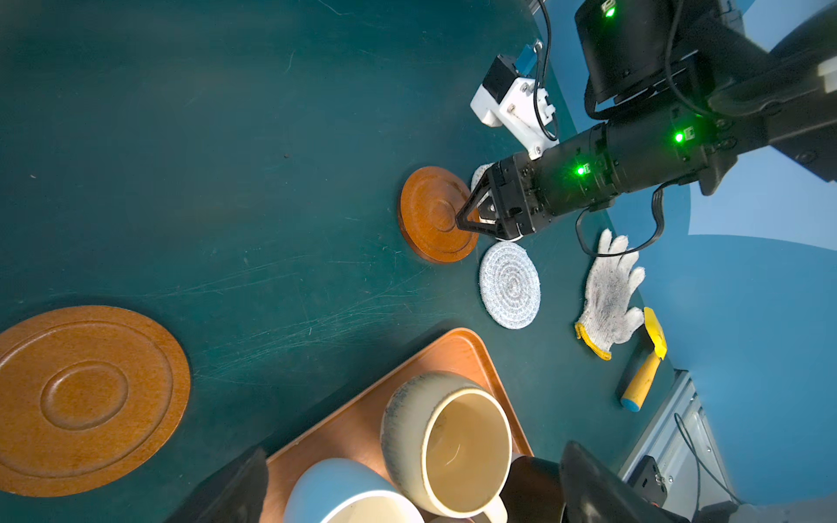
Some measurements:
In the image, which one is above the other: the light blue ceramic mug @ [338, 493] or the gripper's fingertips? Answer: the gripper's fingertips
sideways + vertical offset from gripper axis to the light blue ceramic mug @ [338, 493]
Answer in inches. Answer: left 1.7in; down 3.6in
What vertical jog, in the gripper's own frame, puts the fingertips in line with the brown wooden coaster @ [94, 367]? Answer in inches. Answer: down 1.7in
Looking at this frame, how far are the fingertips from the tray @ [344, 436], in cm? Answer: 19.3cm
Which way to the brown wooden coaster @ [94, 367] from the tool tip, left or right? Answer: left
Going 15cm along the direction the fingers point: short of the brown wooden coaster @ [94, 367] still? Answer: no
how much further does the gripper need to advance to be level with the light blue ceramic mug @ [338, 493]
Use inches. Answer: 1.7in
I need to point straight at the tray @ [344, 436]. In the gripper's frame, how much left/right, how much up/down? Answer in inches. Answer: left 2.3in; down 5.6in
